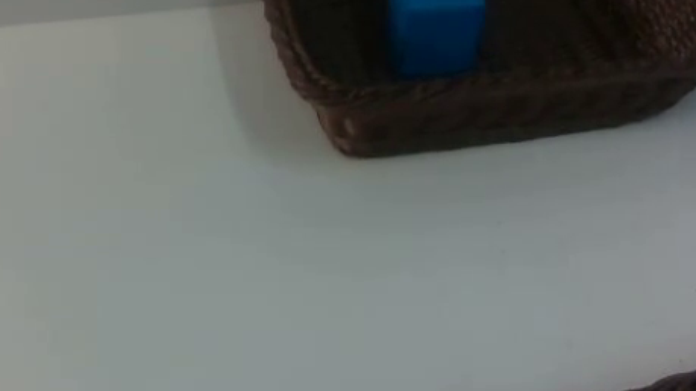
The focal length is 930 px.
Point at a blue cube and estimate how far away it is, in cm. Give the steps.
Position in the image: (435, 2)
Opposite edges: (388, 17), (482, 17)
Size in pixels = 482 - 388 = 94 px
True size: about 5.7 cm
Distance from the camera = focal length * true size / size in pixels = 930 * 5.7 / 94 = 56.4 cm
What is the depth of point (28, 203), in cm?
56.5
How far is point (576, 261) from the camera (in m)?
0.544
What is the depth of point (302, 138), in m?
0.602
